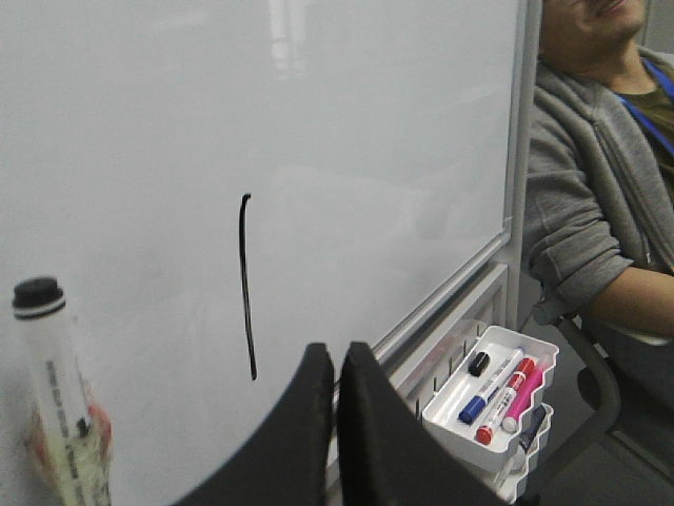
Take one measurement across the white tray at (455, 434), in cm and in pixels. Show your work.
Physical size ≈ 8.9 cm
Edge pixels: (454, 374), (530, 414)
Apparent size = √((530 - 454)² + (414 - 374)²) = 86 px
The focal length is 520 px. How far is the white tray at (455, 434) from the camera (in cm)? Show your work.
Depth = focal length · physical size / apparent size = 520 · 8.9 / 86 = 53.8 cm
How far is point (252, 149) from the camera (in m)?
0.26
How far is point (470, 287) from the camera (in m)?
0.60
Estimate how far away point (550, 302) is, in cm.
73.9
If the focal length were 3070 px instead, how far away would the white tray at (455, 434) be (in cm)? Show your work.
Depth = focal length · physical size / apparent size = 3070 · 8.9 / 86 = 317.7 cm
